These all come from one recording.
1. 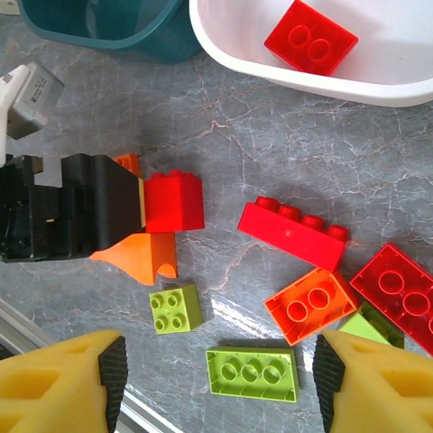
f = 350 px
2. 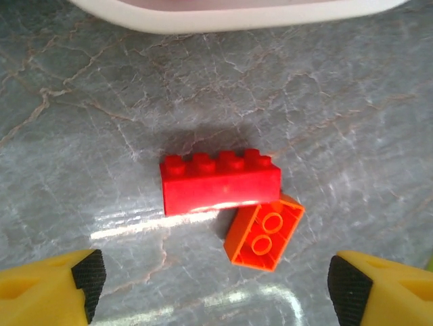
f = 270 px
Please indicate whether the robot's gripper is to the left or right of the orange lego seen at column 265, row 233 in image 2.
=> Left
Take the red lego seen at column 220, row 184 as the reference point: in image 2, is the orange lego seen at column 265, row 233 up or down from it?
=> Down
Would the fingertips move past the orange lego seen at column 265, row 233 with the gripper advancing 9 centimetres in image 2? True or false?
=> True
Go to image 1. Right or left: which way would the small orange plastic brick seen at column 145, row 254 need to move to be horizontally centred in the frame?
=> Right
